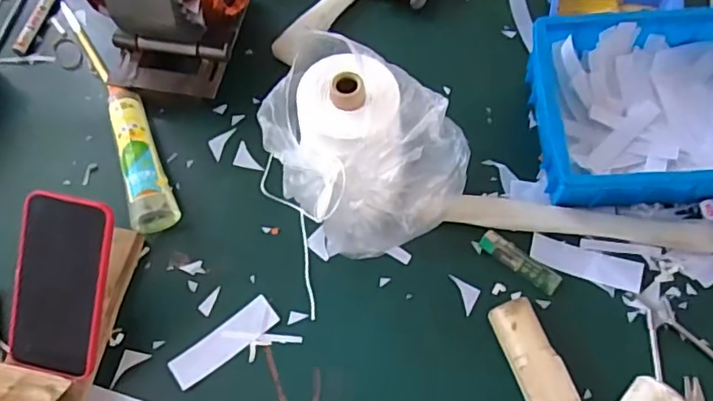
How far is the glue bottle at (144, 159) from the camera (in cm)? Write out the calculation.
Edge pixels: (129, 90), (157, 233)
Actual size ≈ 16.0 cm
Size in pixels = √((157 − 129)² + (233 − 90)²) = 146 px
Focal length ≈ 580 px
Distance from the camera = focal length × actual size ÷ size in pixels = 580 × 16.0 ÷ 146 = 63.6 cm
